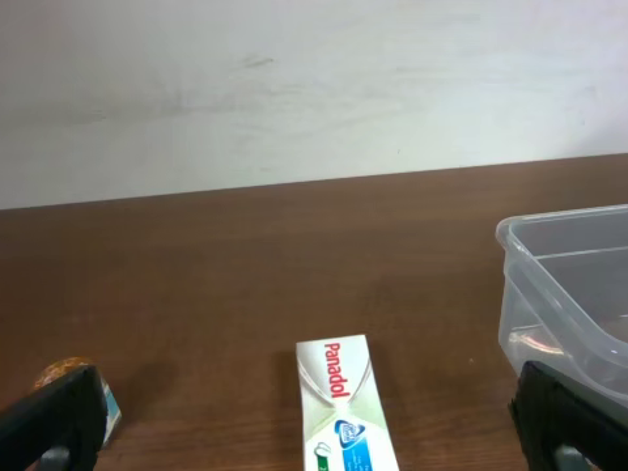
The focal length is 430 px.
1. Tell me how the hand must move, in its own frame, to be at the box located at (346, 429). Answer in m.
Move the gripper 0.019 m right, 0.131 m down and 0.096 m forward.
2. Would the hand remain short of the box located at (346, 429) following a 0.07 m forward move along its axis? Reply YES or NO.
YES
